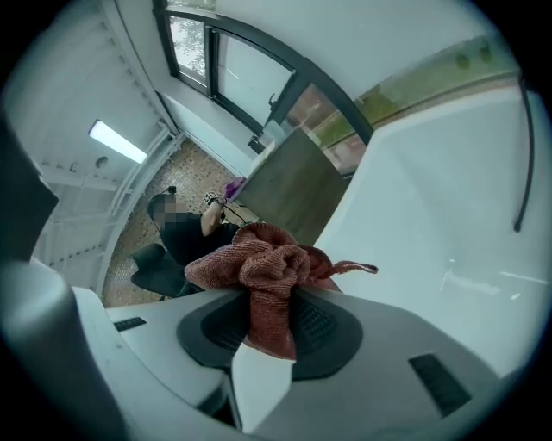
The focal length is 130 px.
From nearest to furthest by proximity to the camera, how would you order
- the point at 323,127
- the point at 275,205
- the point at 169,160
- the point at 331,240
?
the point at 331,240 < the point at 275,205 < the point at 323,127 < the point at 169,160

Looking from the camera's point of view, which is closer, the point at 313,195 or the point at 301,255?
the point at 301,255

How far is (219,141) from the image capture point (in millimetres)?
1402

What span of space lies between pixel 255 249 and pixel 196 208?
277.4cm

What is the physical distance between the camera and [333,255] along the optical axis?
8.44 inches

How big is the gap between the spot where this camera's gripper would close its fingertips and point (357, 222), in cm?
20.3

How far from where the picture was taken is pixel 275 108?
889 mm

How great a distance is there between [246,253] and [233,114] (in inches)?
65.64

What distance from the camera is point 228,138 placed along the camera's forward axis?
123.0cm

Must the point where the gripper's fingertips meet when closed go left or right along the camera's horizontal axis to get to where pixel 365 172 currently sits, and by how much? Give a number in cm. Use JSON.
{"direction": "right", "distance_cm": 22.3}

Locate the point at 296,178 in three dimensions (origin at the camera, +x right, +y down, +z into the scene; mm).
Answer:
(101, -189, 568)

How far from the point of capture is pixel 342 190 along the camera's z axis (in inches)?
26.12

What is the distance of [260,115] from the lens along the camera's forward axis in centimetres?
109.2

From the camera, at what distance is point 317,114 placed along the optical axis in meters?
0.79

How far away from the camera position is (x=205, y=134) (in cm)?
147.0

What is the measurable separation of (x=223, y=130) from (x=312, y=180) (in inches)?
48.65

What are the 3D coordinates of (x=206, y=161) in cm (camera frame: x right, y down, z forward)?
(-134.9, -118.8, 231.5)

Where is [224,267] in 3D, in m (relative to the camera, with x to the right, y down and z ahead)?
(-0.039, 0.038, 0.097)

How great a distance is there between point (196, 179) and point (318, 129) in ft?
7.78

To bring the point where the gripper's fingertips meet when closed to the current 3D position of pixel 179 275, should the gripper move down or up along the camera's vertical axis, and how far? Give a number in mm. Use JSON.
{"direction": "down", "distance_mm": 353}

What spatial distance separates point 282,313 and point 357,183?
0.976 ft

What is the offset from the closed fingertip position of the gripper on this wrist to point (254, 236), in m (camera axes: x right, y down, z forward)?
(-0.009, -0.039, 0.004)

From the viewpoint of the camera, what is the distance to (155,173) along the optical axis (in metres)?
2.02

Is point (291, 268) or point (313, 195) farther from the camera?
point (313, 195)

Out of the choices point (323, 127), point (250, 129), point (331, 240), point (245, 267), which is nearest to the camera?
point (245, 267)

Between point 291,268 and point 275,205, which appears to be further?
point 275,205

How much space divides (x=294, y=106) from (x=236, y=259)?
3.967ft
